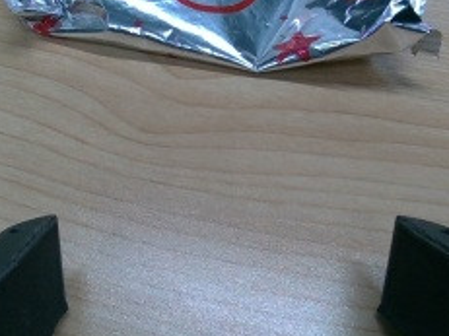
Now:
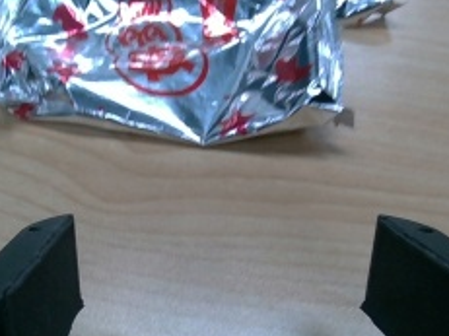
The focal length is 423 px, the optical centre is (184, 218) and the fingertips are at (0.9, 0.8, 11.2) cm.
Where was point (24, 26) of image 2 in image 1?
out of view
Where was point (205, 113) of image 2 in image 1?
[258, 34]
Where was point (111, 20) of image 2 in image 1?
out of view
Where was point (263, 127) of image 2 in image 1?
[331, 50]
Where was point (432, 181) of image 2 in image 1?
out of view
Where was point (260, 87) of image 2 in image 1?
[326, 5]
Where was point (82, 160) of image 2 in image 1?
[115, 84]
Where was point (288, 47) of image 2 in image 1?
out of view
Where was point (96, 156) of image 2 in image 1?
[130, 80]
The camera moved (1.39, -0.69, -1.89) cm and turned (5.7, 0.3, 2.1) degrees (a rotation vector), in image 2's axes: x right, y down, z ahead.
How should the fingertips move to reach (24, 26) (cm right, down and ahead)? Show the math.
In image 1: out of view, so can't triangulate
Estimated depth ~ 17.7 cm
Right of the camera = (x - centre x) * depth / focal length = (24 - 184) * 17.7 / 423 = -6.7 cm
Down from the camera = (y - centre y) * depth / focal length = (26 - 218) * 17.7 / 423 = -8.0 cm
Offset = (right, down, depth) - fingertips = (-6.7, -8.0, 17.7) - (0.9, 0.8, 11.2) = (-7.6, -8.8, 6.5) cm
Between the fingers? no
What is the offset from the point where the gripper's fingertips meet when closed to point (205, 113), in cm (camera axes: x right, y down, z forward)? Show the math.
In image 1: (258, 34)
Lens distortion: small
With the camera's turn undone = (258, 34) rotated by (-5.7, -0.3, -2.1) degrees = (247, 80)
Parallax in x = 247 - 205 = 42 px
Pixels from centre = 247 - 184 = 63 px
Depth = (focal length * move right - pixels from centre * move ahead) / parallax = (423 * 1.39 - 63 * (-1.89)) / 42 = (587.97 - (-119.07)) / 42 = 707.04 / 42 = 16.8 cm
Right of the camera = (x - centre x) * depth / focal length = (205 - 184) * 16.8 / 423 = 0.8 cm
Down from the camera = (y - centre y) * depth / focal length = (113 - 218) * 16.8 / 423 = -4.2 cm
Offset = (right, down, depth) - fingertips = (0.8, -4.2, 16.8) - (0.9, 0.8, 11.2) = (-0.1, -5.0, 5.6) cm
Between the fingers? no
